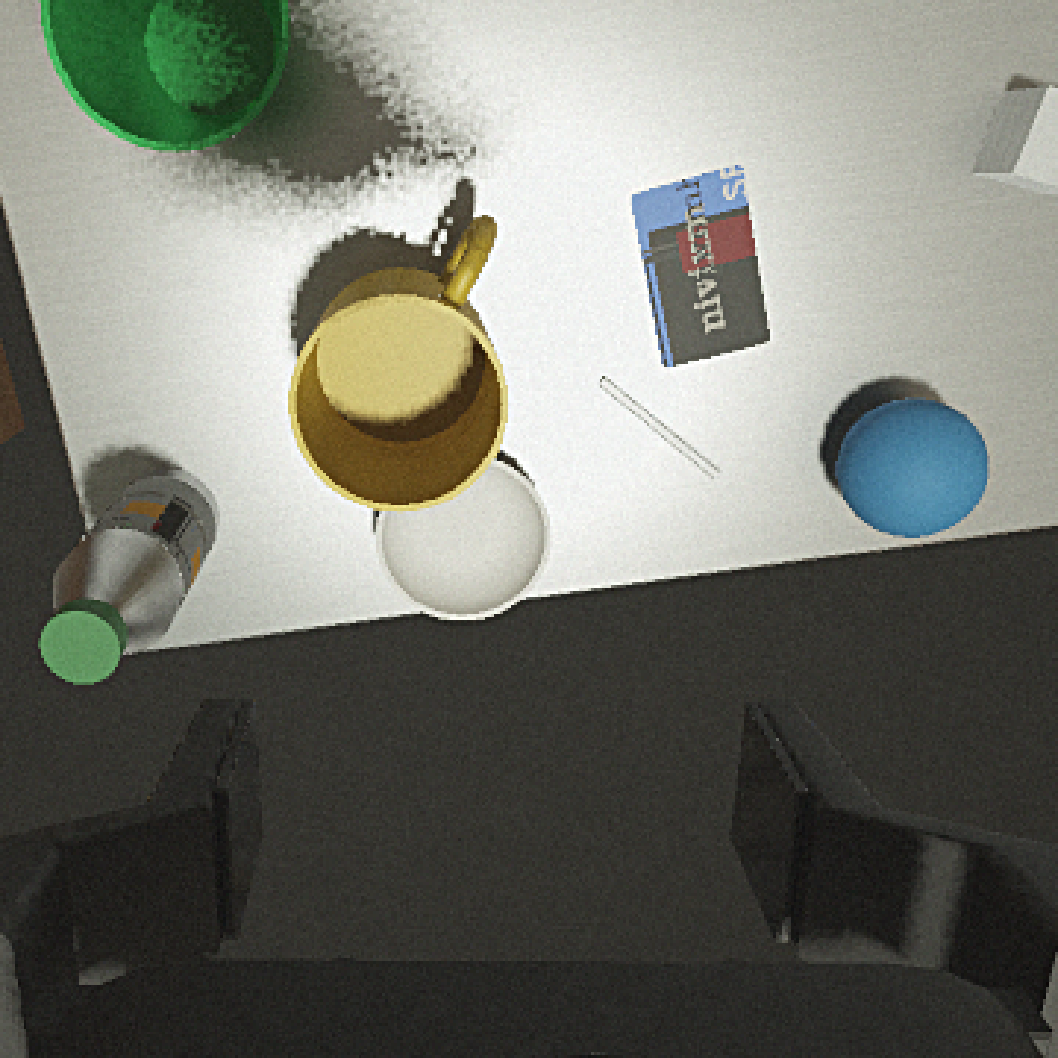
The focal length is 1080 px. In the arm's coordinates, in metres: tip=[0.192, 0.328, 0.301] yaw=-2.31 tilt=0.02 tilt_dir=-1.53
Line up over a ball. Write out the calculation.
Ball: at (912, 468)
Spot straight below the gripper: (437, 334)
Error right in the image ≈ 0.214 m
Error up in the image ≈ -0.051 m
Image right, in the arm's axes = (cos(yaw), sin(yaw)) = (cos(-2.31), sin(-2.31)) = (-0.674, -0.739)
Image up, in the arm's axes = (-sin(yaw), cos(yaw)) = (0.739, -0.674)
Move = error right × image right + error up × image up = 0.214 × (-0.674, -0.739) + (-0.051) × (0.739, -0.674) = (-0.182, -0.124) m
Target = tip + move = (0.192, 0.328) + (-0.182, -0.124) = (0.010, 0.204) m
Length of the move = √((-0.182)² + (-0.124)²) = 0.220 m
Lined up to begin with (within 0.02 m)? 0.220 ≥ 0.02, so no
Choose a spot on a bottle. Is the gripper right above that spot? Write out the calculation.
Bottle: at (130, 574)
Spot straight below the gripper: (437, 334)
Error right in the image ≈ -0.125 m
Error up in the image ≈ -0.078 m
Image right, in the arm's axes = (cos(yaw), sin(yaw)) = (cos(-2.31), sin(-2.31)) = (-0.674, -0.739)
Image up, in the arm's axes = (-sin(yaw), cos(yaw)) = (0.739, -0.674)
Move = error right × image right + error up × image up = -0.125 × (-0.674, -0.739) + (-0.078) × (0.739, -0.674) = (0.027, 0.145) m
Target = tip + move = (0.192, 0.328) + (0.027, 0.145) = (0.219, 0.473) m
Length of the move = √(0.027² + 0.145²) = 0.147 m
Lined up (within 0.02 m)? 0.147 ≥ 0.02, so no
